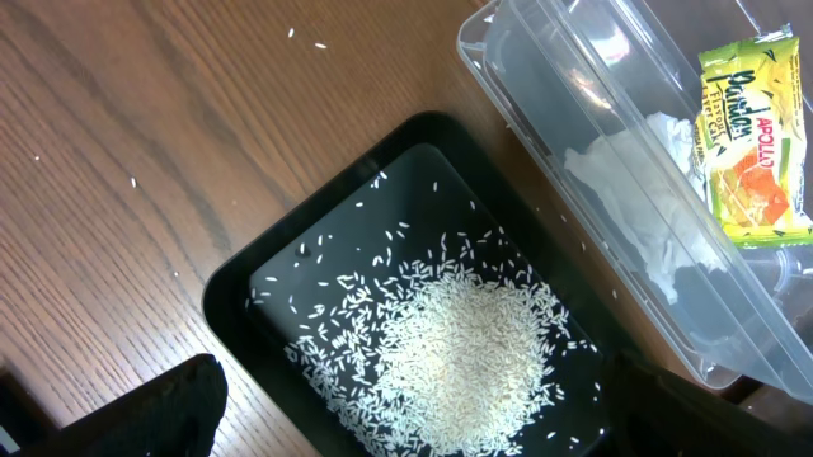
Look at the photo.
> Relative to my fingertips, how far to the side is the snack wrapper?
0.216 m to the right
> Would the hand remain short of the snack wrapper following a 0.08 m forward move along its axis?
yes
